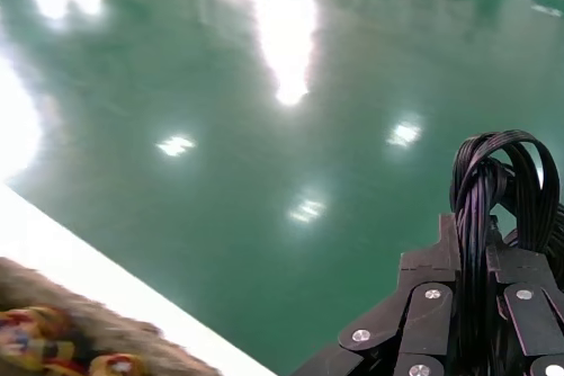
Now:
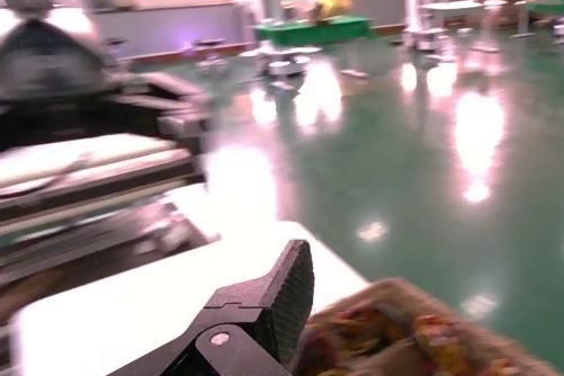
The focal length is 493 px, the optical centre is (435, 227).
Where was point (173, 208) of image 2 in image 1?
out of view
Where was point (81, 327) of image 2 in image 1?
out of view
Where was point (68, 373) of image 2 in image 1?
out of view
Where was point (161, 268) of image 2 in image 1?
out of view
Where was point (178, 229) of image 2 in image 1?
out of view
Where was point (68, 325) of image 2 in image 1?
out of view
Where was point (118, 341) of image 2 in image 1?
out of view
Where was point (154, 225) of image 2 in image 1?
out of view
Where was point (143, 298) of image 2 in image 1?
out of view
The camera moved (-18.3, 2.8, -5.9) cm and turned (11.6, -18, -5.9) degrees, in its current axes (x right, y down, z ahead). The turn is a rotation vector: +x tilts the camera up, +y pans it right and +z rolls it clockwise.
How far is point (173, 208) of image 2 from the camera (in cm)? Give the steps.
Match in image 1: out of view, so can't triangulate
Estimated depth ~ 179.4 cm
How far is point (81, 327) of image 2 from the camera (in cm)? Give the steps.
Match in image 1: out of view, so can't triangulate
Estimated depth ~ 88.9 cm
